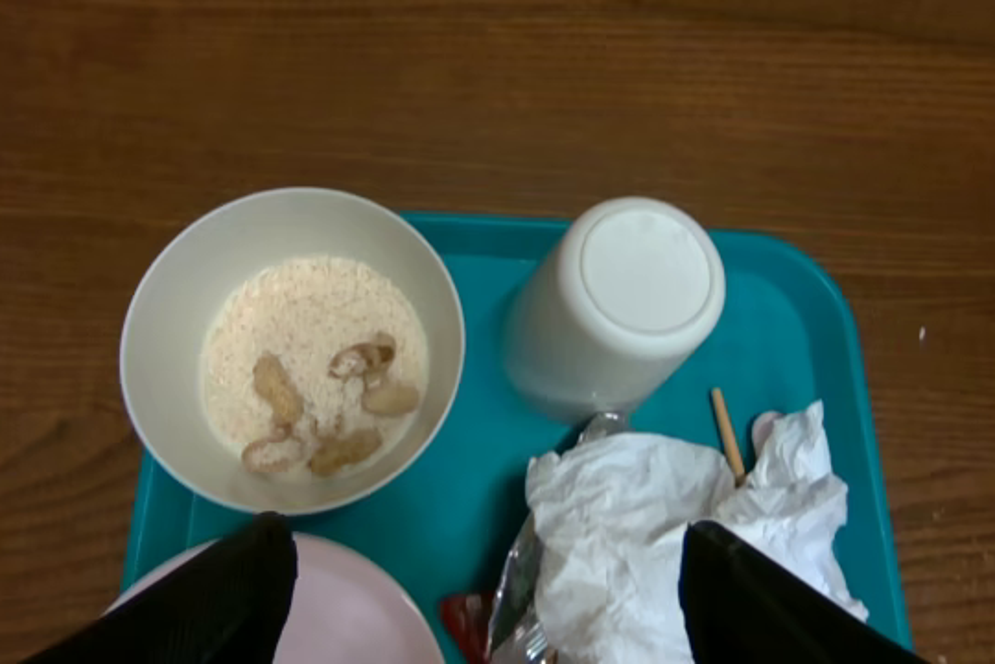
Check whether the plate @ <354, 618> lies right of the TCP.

no

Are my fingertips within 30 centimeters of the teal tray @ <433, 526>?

yes

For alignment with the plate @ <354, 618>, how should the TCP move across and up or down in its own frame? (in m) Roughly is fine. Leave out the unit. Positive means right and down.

-0.05, 0.11

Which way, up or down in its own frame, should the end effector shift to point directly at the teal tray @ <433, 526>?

down

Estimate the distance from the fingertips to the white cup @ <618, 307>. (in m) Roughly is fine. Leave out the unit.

0.11

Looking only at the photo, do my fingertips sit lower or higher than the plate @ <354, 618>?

higher

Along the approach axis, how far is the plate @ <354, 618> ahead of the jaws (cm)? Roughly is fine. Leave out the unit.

8

